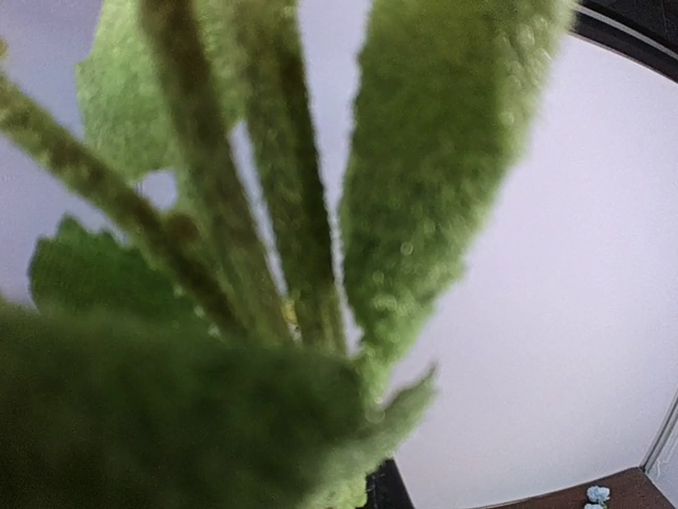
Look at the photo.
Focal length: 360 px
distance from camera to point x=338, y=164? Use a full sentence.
In this image, the depth of point x=338, y=164 is roughly 45.2 cm.
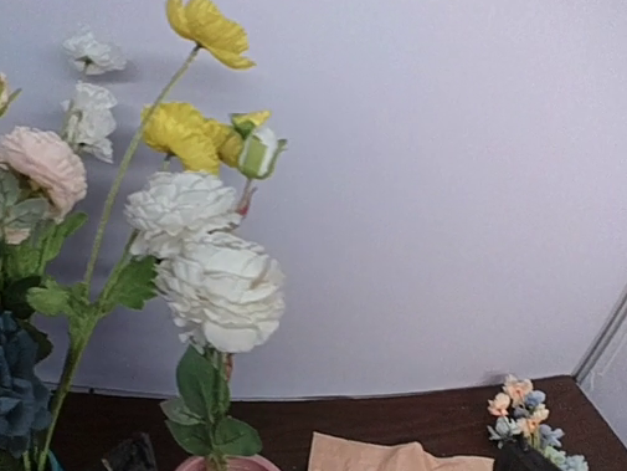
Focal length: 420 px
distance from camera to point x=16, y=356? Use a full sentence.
In this image, the depth of point x=16, y=356 is roughly 19.8 cm.
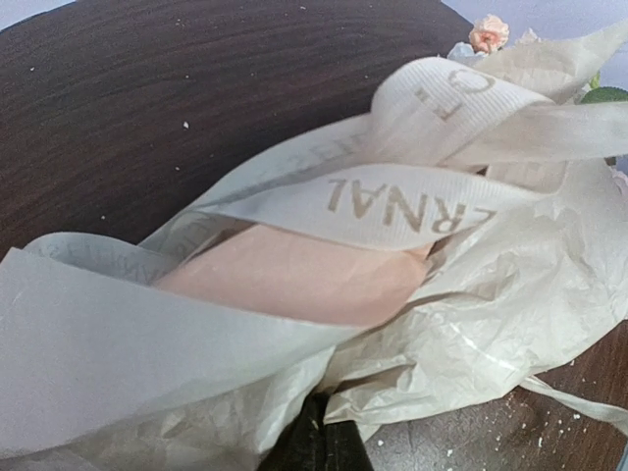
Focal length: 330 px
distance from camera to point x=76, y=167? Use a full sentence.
In this image, the depth of point x=76, y=167 is roughly 15.7 cm.
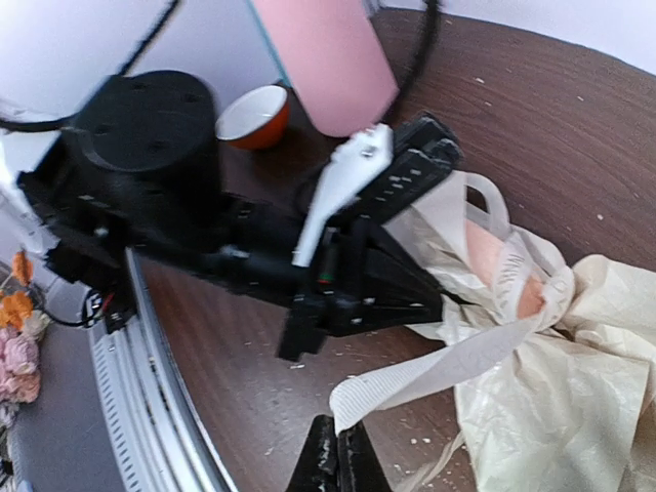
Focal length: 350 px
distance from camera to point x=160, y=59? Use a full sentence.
In this image, the depth of point x=160, y=59 is roughly 52.6 cm.
